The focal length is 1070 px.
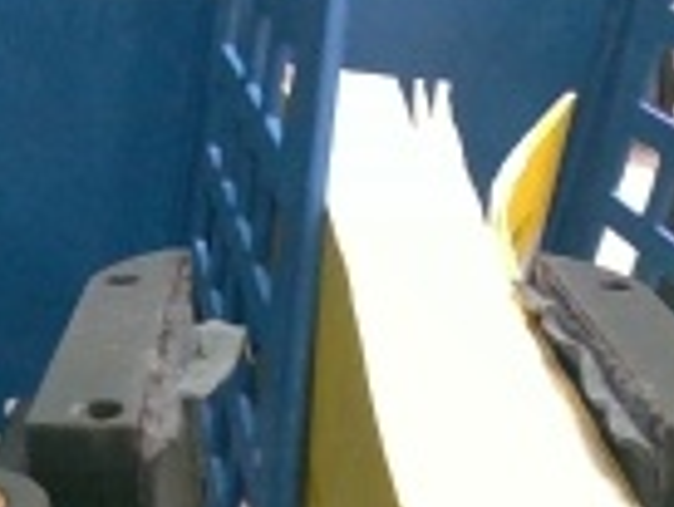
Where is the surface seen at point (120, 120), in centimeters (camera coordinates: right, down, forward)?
(-4.2, -2.5, 20.9)

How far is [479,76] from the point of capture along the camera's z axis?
223 mm

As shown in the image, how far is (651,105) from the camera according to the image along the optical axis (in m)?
0.209

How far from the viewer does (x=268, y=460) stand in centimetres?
11.7

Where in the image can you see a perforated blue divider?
[253,263]

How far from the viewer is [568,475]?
0.265 ft

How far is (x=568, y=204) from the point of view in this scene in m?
0.232

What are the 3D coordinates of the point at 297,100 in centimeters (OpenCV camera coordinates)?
(-0.4, -1.6, 11.6)

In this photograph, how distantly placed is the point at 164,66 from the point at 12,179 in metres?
0.037

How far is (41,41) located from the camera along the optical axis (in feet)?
0.658

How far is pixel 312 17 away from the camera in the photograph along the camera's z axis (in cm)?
11.3

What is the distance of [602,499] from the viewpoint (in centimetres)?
7.8
